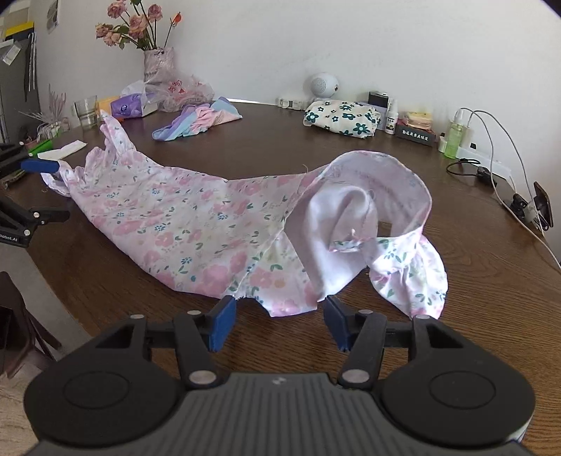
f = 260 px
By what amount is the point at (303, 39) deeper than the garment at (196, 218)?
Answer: 38.4 centimeters
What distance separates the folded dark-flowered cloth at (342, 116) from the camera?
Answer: 52.0 centimeters
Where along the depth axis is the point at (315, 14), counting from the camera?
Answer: 56.2 centimeters
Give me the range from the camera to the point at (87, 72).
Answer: 110.2 centimeters
